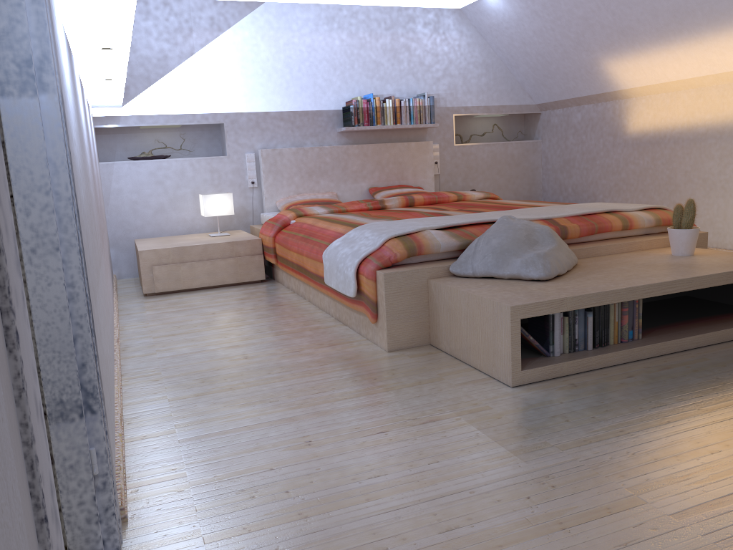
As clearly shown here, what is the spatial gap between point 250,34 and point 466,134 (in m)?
2.42

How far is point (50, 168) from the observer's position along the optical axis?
128 cm

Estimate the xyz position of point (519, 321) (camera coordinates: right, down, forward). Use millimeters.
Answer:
(550, 166, 2283)

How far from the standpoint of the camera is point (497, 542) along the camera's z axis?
4.59 feet

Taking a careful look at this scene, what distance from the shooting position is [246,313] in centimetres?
374

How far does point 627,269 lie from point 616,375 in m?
0.62

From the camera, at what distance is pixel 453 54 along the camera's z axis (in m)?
6.04

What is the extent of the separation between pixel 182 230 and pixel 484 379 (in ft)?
11.9

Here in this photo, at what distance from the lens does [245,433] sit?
80.6 inches

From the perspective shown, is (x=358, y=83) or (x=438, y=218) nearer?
(x=438, y=218)

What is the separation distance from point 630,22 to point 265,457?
170 inches

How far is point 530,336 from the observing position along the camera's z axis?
241cm

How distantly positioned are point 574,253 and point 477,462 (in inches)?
65.6

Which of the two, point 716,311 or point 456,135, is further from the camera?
point 456,135

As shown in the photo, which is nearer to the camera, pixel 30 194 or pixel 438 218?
pixel 30 194

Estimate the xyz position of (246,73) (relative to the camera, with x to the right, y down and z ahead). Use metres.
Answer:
(-1.01, -1.70, 5.36)

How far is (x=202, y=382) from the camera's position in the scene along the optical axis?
2.57 m

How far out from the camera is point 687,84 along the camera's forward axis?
479cm

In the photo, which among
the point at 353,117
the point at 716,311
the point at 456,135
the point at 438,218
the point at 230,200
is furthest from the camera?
the point at 456,135

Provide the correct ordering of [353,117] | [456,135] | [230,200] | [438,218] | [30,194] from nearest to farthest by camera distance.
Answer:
[30,194], [438,218], [230,200], [353,117], [456,135]

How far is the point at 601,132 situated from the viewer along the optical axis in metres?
5.74

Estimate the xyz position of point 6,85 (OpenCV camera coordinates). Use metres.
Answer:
(-0.70, -0.37, 1.22)

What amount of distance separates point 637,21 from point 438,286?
314 centimetres
